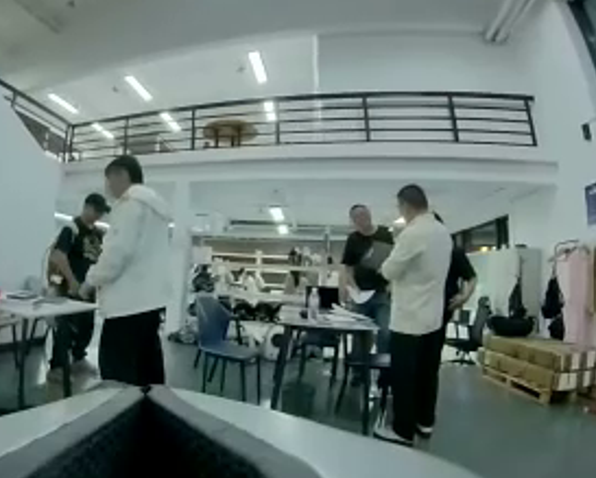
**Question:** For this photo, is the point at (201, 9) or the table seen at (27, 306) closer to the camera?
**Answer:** The table seen at (27, 306) is closest.

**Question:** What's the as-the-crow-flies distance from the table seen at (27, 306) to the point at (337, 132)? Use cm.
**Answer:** 439.8 centimetres or so.

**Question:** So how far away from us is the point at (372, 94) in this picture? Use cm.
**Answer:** It's roughly 470.7 centimetres from the lens.

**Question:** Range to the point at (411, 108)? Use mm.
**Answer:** Somewhere near 4757 millimetres.

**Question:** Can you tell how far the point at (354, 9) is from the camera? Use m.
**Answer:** It's about 4.705 metres away.

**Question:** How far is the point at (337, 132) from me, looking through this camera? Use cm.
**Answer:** Somewhere near 475.5 centimetres.

